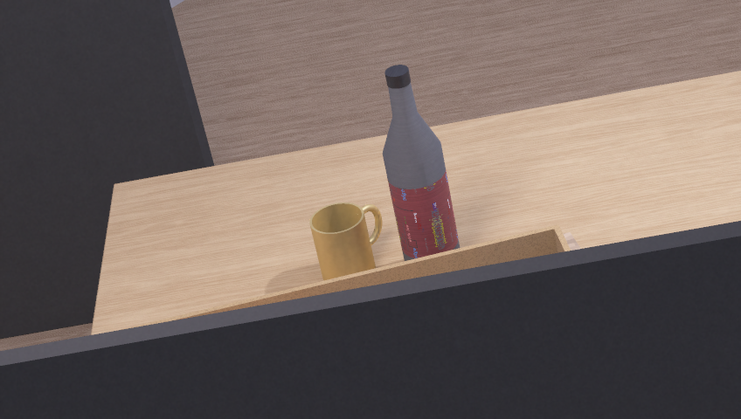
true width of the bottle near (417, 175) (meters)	0.07
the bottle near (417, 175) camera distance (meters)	2.05
